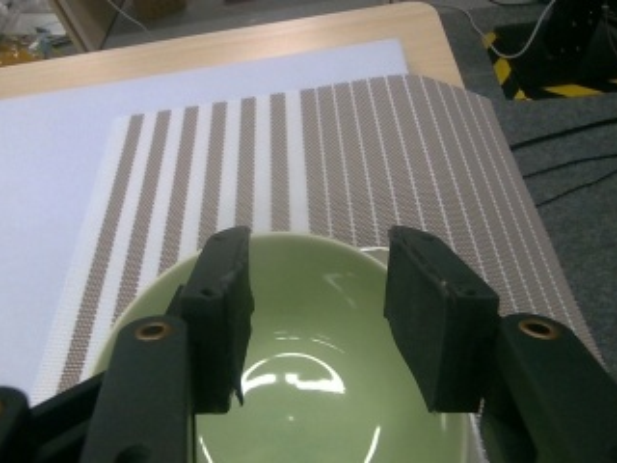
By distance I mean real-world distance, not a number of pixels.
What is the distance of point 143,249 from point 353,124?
0.160 metres

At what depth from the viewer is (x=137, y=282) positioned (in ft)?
0.781

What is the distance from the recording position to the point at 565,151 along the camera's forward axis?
1100 mm

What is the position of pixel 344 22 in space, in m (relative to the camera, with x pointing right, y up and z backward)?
(0.032, 0.194, -0.391)

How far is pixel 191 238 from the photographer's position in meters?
0.251

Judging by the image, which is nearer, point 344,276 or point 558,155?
point 344,276

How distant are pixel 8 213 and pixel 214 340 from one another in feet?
0.952

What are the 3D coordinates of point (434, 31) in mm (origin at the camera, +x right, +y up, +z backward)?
(110, 175, -373)

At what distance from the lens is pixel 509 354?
6.5cm

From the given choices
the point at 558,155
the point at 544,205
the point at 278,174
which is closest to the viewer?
the point at 278,174

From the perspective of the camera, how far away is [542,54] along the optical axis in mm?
1316

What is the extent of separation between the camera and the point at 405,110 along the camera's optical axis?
29.0cm

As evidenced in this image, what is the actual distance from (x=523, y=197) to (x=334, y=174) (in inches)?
4.73

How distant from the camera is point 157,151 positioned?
0.298 metres

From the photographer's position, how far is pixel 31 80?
1.342ft

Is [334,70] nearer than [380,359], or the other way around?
[380,359]

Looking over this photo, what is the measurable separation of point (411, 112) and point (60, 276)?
0.250 meters
